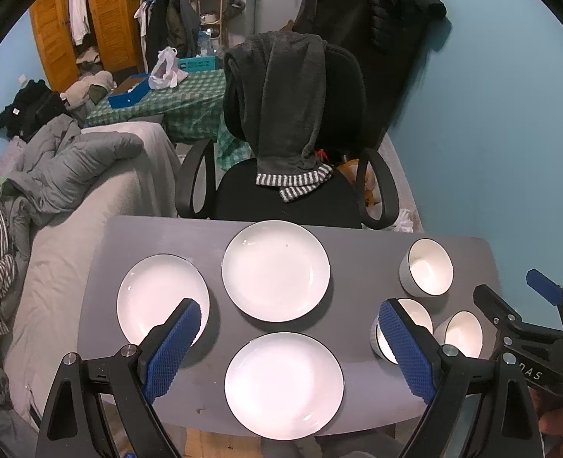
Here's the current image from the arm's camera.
Depth estimate for point (214, 143), please. -> About 1455 mm
Is point (458, 112) set back farther from the camera than point (265, 282)? Yes or no? -> Yes
Could you figure out which of point (346, 220) and point (261, 242) is farther away? -> Point (346, 220)
How far does point (214, 143) sit from point (265, 282)? -> About 1324 mm
Camera-to-point (452, 340) range? -> About 338 mm
What depth does the camera see point (360, 220) at? -> About 727 mm
So how far is point (261, 242) from point (458, 112)? -> About 737 mm
